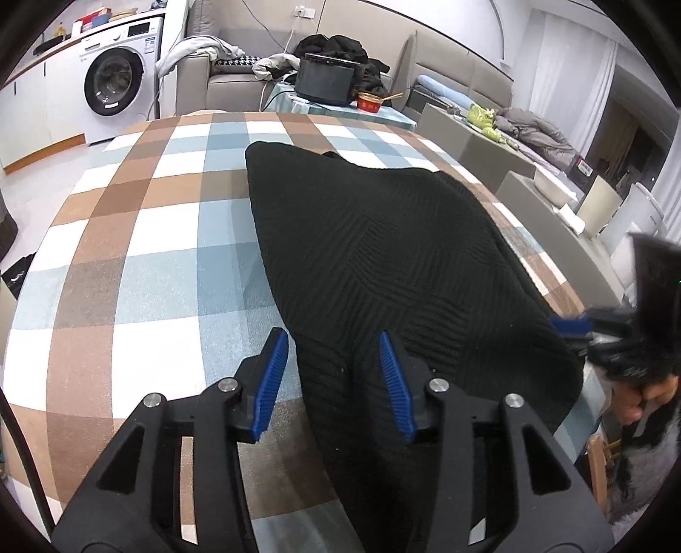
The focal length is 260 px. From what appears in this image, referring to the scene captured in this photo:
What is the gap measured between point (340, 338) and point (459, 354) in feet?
0.291

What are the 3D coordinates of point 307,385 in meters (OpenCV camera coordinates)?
(-0.014, 0.064, 0.137)

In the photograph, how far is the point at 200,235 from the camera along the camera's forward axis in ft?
0.702

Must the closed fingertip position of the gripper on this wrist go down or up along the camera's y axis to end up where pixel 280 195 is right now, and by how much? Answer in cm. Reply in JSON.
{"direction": "up", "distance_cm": 10.1}

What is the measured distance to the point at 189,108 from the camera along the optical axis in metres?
1.225

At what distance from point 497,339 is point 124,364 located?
27.3 centimetres

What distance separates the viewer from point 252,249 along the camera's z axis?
218 millimetres

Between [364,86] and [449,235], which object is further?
[364,86]

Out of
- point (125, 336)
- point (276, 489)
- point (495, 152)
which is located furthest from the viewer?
point (495, 152)

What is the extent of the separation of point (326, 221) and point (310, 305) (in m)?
0.090

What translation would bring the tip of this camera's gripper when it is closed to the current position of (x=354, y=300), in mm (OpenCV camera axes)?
(14, -16, 36)

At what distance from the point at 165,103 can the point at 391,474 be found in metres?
2.021

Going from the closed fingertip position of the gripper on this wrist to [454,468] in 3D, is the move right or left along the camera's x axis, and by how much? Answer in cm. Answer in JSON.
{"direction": "right", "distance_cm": 2.8}

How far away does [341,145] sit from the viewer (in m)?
0.402

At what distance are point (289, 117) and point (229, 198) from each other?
31.2 cm

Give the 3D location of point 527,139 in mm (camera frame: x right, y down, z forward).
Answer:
(2076, -1402, 1971)

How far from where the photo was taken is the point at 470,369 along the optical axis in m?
0.160

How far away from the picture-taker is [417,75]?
2.512 m

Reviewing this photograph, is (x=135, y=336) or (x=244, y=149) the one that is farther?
(x=244, y=149)

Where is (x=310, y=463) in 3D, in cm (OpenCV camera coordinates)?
(-1.3, 10.9, 12.1)

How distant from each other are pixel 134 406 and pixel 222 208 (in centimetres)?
19.7

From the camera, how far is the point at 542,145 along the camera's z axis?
184.3 cm

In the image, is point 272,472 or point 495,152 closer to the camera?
point 272,472

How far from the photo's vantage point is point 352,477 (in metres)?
0.109

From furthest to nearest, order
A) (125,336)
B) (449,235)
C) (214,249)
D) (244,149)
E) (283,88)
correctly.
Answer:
(283,88) > (244,149) > (449,235) > (214,249) > (125,336)

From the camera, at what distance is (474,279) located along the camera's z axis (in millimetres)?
212

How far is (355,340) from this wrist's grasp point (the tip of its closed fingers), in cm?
2.6
